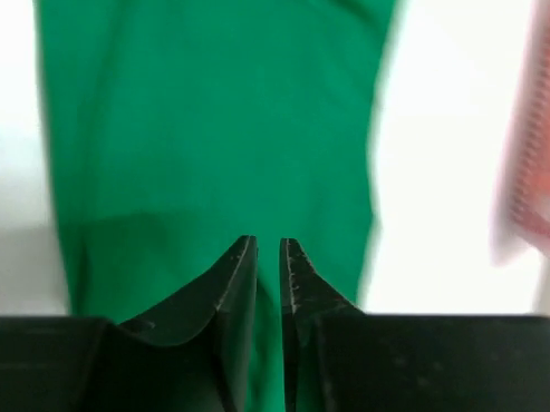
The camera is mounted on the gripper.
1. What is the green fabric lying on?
a white surface
2. camera to the shirt seen at (x=213, y=94) distance pls
Answer in centimeters.
The shirt seen at (x=213, y=94) is at a depth of 21.0 centimeters.
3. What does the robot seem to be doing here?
It seems to be handling a piece of cloth, perhaps to fold or pick it up.
4. Give me the depth of the spot at pixel (x=309, y=94). Answer in centimeters.
From the viewpoint of this photo, the spot at pixel (x=309, y=94) is 25.0 centimeters away.
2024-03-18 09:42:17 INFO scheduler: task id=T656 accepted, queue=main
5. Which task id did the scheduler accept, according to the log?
The scheduler accepted task id T656.
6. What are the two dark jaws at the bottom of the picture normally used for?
gripping and picking things up
